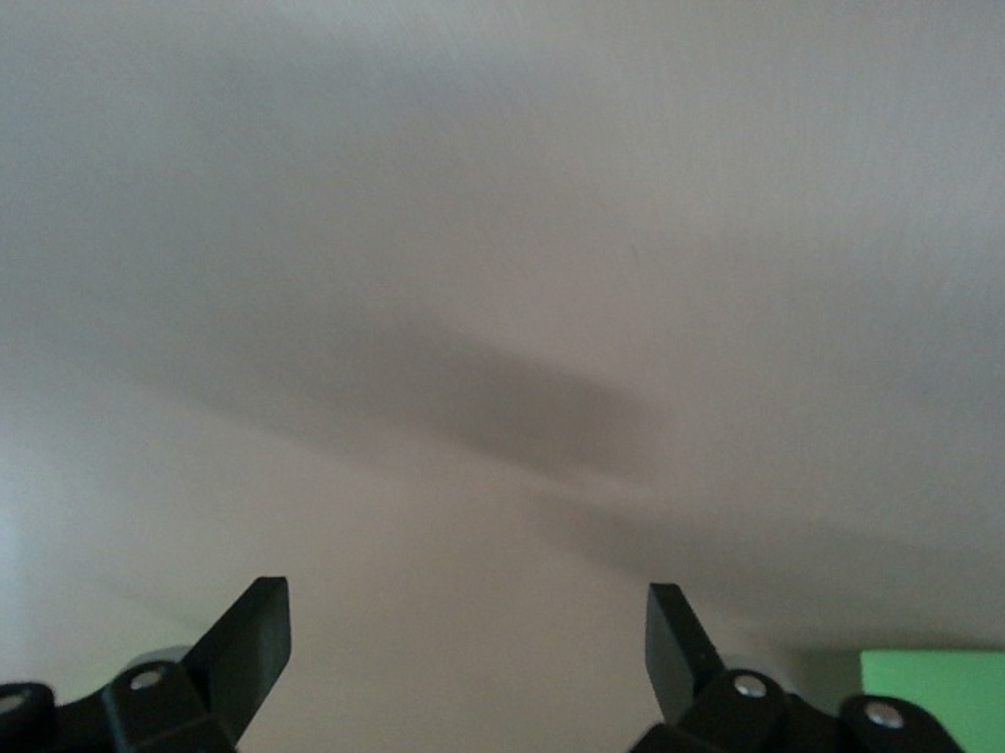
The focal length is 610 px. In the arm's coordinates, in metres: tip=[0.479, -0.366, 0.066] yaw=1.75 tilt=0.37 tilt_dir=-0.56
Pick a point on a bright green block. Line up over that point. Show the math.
Bright green block: pixel (958, 686)
Going straight down, the gripper lands at: (527, 483)
Gap right in the picture ≈ 0.154 m
Gap up in the picture ≈ -0.058 m
Picture right, in the arm's axes = (cos(yaw), sin(yaw)) = (cos(1.75), sin(1.75)) = (-0.178, 0.984)
Picture up, in the arm's axes = (-sin(yaw), cos(yaw)) = (-0.984, -0.178)
Move = gap right × picture right + gap up × picture up = 0.154 × (-0.178, 0.984) + (-0.058) × (-0.984, -0.178) = (0.030, 0.162) m
Goal = tip + move = (0.479, -0.366) + (0.030, 0.162) = (0.509, -0.204) m
Distance to move = √(0.030² + 0.162²) = 0.165 m
Lined up before the move (within 0.02 m)? 0.165 ≥ 0.02, so no
